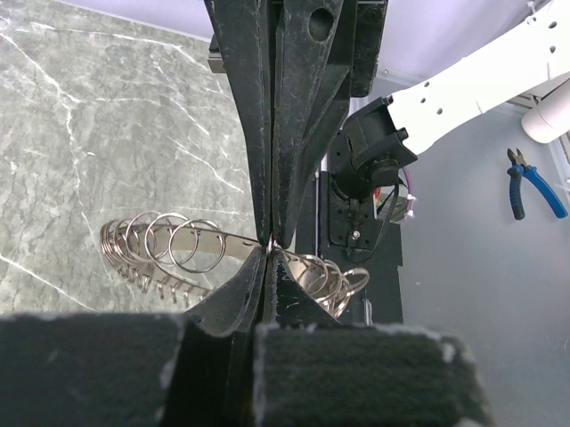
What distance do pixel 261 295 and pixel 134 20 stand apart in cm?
62.9

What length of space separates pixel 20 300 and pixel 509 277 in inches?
25.64

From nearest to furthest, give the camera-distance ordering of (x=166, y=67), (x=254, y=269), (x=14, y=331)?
(x=14, y=331), (x=254, y=269), (x=166, y=67)

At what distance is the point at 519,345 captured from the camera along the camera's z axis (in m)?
0.49

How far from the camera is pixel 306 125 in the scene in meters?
0.13

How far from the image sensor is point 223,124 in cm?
52.0

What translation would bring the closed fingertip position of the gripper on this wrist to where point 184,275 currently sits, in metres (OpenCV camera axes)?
(-0.111, 0.053, 0.263)

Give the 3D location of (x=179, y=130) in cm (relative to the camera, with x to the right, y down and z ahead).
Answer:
(-14.9, -12.2, 49.5)

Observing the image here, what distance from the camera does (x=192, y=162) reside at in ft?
1.57

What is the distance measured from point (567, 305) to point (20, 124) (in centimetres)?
83.2

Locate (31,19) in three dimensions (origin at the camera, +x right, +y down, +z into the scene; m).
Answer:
(-0.372, -0.290, 0.509)

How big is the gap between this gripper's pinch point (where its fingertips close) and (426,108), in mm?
303

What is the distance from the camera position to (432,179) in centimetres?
58.3

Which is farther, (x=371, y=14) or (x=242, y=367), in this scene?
(x=371, y=14)

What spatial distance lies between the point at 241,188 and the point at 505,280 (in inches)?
16.81

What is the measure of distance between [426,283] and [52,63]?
614 millimetres

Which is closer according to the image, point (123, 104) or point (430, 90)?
point (430, 90)

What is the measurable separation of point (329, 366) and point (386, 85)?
69.8cm

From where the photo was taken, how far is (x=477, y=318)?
492mm

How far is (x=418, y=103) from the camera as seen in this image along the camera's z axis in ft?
1.23

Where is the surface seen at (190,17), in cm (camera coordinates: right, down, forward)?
(-16.2, -34.4, 59.9)

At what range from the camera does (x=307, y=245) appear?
18.69 inches

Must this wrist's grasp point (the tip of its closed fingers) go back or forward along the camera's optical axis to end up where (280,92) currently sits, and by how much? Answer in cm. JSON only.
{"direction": "back", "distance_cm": 3.7}

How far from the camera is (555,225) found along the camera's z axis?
0.62 meters

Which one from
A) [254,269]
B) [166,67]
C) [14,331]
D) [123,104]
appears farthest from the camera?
[166,67]

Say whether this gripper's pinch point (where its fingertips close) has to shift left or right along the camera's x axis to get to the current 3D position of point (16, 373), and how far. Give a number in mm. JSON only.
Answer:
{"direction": "left", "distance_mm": 18}
